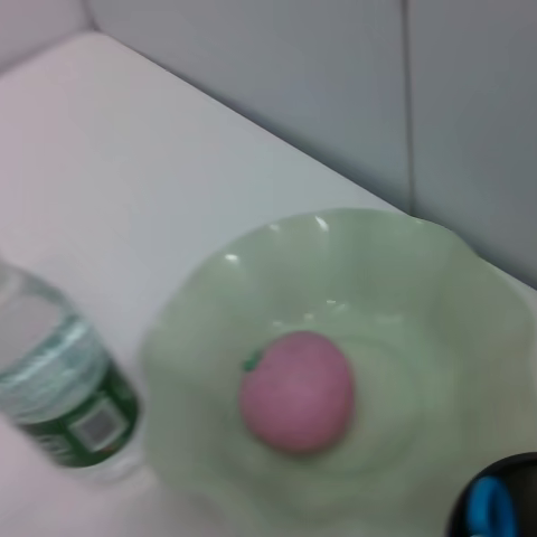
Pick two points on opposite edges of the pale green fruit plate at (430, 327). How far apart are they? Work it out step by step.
True size ≈ 20.5 cm
Edge pixels: (147, 373), (530, 373)
Size in the image = 530 − 147 = 383 px
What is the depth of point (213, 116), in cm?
58.9
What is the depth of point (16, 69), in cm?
65.7
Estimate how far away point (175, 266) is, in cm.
48.6
